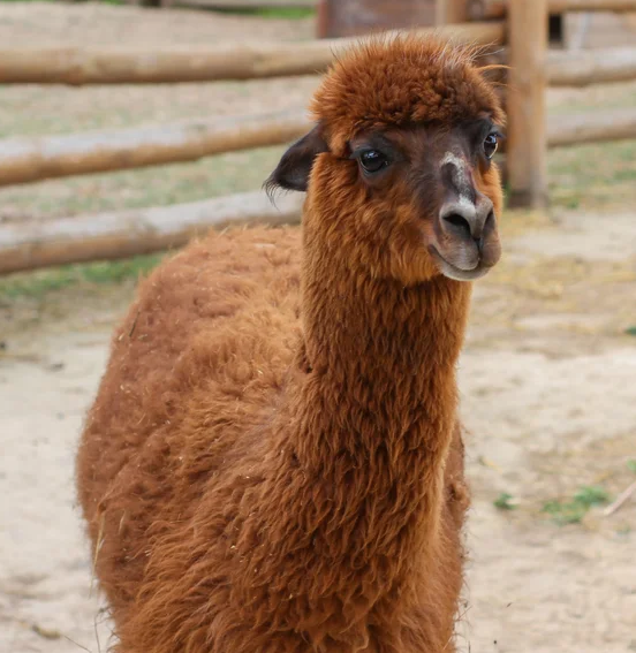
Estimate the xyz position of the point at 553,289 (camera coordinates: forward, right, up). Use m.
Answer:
(6.76, 1.47, 0.23)

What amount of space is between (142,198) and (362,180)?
6.69 metres

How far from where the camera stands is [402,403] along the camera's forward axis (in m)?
2.21

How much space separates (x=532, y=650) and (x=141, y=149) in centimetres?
441

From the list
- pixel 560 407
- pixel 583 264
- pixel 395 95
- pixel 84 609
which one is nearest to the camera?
pixel 395 95

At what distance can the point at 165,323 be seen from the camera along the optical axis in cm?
319

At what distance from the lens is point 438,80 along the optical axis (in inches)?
85.2

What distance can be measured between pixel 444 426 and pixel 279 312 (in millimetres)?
897

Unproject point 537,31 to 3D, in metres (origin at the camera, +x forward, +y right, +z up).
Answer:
(8.31, 1.68, 2.26)

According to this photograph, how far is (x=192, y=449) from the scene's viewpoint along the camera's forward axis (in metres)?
2.63

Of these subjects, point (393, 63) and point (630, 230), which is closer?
point (393, 63)

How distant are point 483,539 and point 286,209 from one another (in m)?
3.89

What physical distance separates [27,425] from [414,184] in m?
3.22

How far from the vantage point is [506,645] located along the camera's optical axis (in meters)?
3.39

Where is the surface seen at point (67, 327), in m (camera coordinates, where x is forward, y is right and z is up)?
(6.13, -1.42, -0.01)

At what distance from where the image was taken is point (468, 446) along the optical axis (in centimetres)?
470

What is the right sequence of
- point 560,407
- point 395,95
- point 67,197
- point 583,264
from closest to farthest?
1. point 395,95
2. point 560,407
3. point 583,264
4. point 67,197

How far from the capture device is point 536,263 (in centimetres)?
733

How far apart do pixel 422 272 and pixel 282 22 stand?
17.2 metres

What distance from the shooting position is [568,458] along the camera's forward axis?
458 centimetres

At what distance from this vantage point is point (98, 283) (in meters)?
6.93

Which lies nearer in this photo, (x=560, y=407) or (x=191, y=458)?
(x=191, y=458)

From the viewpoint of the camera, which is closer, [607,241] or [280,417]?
[280,417]
